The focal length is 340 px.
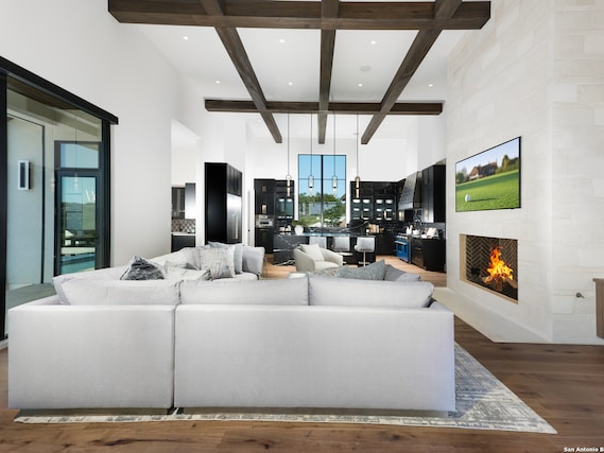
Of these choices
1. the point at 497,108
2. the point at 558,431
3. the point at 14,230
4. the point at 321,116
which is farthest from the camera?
the point at 321,116

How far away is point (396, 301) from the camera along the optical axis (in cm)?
199

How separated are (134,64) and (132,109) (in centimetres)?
62

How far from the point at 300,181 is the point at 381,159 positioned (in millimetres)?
2843

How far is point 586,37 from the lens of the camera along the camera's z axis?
305cm

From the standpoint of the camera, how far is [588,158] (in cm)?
305

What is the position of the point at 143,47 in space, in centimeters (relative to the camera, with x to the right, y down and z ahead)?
(-222, -253, 486)

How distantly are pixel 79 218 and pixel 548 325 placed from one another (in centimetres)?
500

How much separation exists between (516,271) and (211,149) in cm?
639

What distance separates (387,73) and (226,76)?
2878mm

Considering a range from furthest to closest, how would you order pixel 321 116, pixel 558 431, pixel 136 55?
pixel 321 116
pixel 136 55
pixel 558 431

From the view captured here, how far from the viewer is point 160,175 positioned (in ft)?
17.9

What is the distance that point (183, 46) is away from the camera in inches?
202

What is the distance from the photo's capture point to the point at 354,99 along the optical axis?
7194 mm

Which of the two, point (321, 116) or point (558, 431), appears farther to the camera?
point (321, 116)

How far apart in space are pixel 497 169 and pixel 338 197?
25.5 ft

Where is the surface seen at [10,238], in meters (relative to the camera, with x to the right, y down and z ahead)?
(-2.55, 0.10, 3.07)

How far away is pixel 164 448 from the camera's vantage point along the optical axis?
1694 millimetres

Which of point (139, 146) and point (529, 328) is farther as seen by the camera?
point (139, 146)

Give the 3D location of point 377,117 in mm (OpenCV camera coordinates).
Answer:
(1702, -2459, 7542)

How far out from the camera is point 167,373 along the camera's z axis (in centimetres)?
195

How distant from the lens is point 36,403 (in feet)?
6.41
